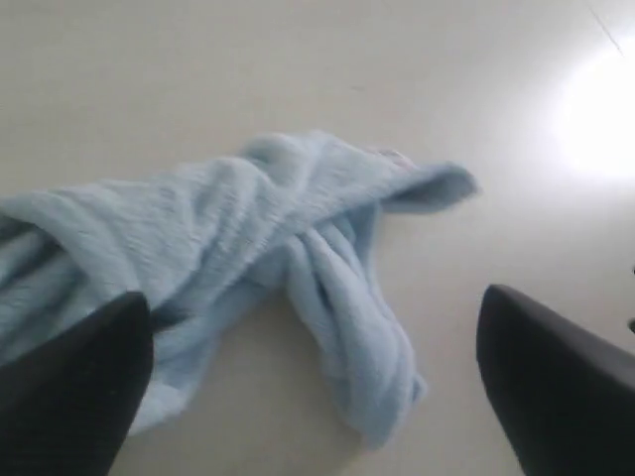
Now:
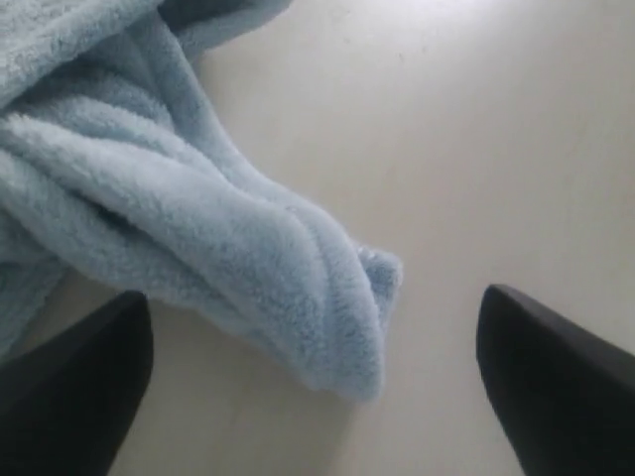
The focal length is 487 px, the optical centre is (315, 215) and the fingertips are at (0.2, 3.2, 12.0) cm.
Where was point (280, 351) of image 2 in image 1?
[350, 397]
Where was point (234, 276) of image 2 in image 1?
[359, 350]
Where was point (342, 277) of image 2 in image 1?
[401, 378]
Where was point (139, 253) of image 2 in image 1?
[324, 314]
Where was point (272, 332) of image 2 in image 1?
[354, 386]
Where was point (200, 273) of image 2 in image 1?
[344, 340]
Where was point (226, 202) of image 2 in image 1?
[372, 312]
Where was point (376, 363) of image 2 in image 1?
[393, 430]
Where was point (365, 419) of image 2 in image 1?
[367, 459]
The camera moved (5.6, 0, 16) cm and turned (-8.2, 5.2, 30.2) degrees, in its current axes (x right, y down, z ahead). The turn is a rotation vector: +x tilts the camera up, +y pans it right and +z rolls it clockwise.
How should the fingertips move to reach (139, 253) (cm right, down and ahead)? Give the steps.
In image 1: (324, 314)
Lens distortion: small
Corrected for the turn = (324, 314) rotated by (8.2, -5.2, -30.2) degrees = (312, 240)
Disparity in x = 312 - 139 = 173 px
Pixels from centre = 312 - 315 = -3 px
Depth = (focal length · move right - pixels from centre · move ahead) / disparity = (487 · 5.6 - (-3) · 16) / 173 = (2727.2 - (-48)) / 173 = 2775.2 / 173 = 16.0 cm
Right of the camera = (x - centre x) · depth / focal length = (139 - 315) · 16.0 / 487 = -5.8 cm
Down from the camera = (y - centre y) · depth / focal length = (253 - 215) · 16.0 / 487 = 1.2 cm
Offset = (right, down, depth) - fingertips = (-5.8, 1.2, 16.0) - (0.2, 3.2, 12.0) = (-6.0, -2.0, 4.0) cm
If I closed now, would that point be between the fingertips? no
